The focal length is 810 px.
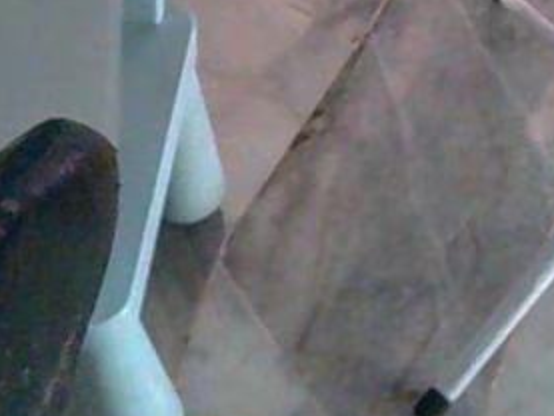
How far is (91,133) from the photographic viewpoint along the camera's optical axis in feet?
0.32

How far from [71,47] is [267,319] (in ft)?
1.67

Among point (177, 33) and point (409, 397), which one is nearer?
point (177, 33)

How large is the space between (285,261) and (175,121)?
0.928 feet

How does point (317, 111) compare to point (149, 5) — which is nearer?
point (149, 5)

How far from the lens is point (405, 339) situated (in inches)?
31.75

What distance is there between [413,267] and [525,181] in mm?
173

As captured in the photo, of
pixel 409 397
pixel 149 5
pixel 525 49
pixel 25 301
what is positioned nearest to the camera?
pixel 25 301

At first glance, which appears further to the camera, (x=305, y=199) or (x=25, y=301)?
(x=305, y=199)

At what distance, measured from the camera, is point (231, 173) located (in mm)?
878

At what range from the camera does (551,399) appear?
787 millimetres

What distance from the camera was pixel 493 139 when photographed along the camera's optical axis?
920mm

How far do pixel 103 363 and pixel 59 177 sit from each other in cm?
50.5

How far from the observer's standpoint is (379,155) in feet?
2.96

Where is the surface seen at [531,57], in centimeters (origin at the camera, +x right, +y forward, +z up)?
(31.8, 97.9, 18.8)

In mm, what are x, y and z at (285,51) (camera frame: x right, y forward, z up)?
(11, 959, 189)

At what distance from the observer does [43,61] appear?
12.70 inches

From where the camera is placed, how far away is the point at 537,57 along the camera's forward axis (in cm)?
98.0

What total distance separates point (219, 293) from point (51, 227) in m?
0.74

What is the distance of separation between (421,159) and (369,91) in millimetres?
106

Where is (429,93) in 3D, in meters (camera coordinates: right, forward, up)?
(0.182, 0.945, 0.137)

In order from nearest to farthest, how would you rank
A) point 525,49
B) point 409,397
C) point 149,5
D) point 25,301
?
1. point 25,301
2. point 149,5
3. point 409,397
4. point 525,49

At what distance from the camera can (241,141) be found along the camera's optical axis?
897mm
